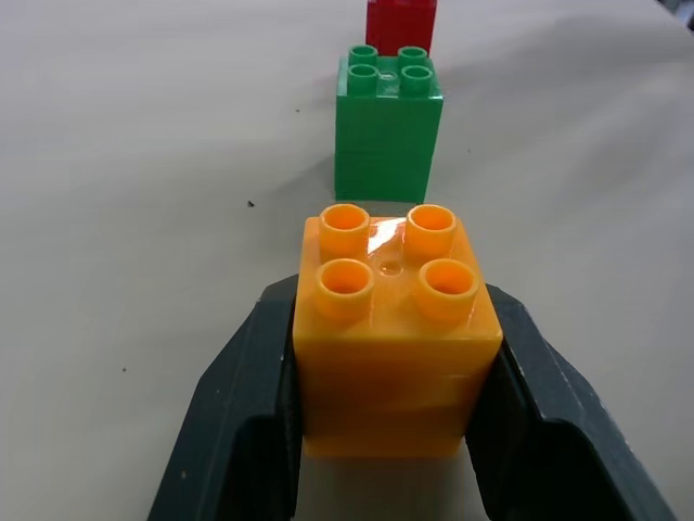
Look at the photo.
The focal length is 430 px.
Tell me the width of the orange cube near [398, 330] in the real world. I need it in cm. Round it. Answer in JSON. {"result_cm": 3}
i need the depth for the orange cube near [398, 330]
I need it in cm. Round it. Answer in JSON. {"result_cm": 7}
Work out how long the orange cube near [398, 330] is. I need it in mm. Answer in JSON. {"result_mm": 47}
